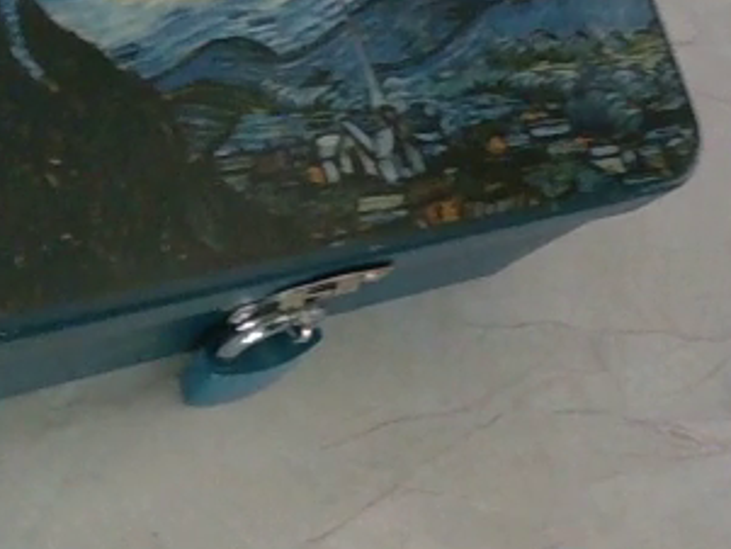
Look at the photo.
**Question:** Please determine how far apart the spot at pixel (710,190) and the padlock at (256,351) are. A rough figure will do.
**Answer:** 7 inches

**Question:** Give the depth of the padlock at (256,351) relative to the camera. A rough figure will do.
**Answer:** Somewhere near 8 inches.

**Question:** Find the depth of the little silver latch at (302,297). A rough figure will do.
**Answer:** About 7 inches.

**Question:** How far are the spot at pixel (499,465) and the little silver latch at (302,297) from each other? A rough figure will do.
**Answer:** Around 4 inches.

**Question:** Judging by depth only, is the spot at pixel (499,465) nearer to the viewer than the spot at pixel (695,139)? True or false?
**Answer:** false

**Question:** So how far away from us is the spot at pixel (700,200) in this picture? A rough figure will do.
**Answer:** Around 11 inches.

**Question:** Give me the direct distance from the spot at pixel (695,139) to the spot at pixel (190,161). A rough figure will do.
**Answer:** approx 4 inches

